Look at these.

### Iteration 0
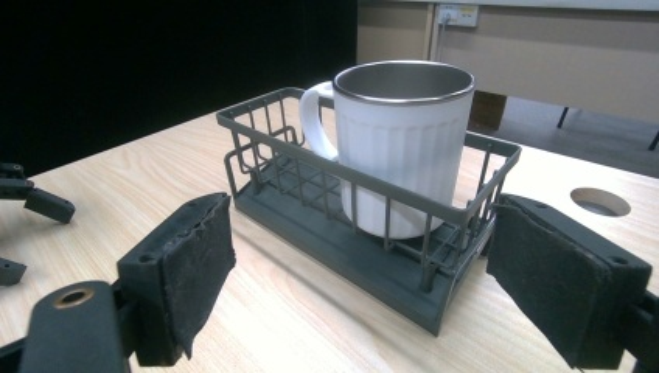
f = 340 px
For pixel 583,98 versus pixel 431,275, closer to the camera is pixel 431,275.
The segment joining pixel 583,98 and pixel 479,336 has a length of 59.9 in.
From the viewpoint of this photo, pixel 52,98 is 33.1 in away.

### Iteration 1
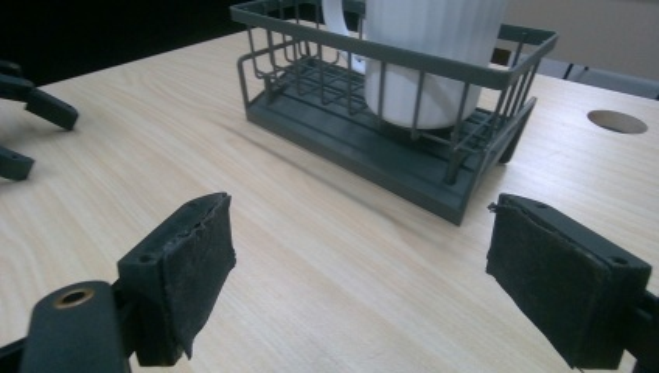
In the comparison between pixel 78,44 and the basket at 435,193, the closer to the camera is the basket at 435,193.
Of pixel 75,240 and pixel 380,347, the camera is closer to pixel 380,347.
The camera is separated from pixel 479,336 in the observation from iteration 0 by 8.9 in.
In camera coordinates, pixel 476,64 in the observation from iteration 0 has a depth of 61.1 in.
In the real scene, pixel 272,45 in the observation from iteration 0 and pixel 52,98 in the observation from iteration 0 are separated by 30.7 in, point to point.
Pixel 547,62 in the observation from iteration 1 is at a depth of 85.9 in.
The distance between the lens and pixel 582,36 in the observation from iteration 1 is 51.4 in.
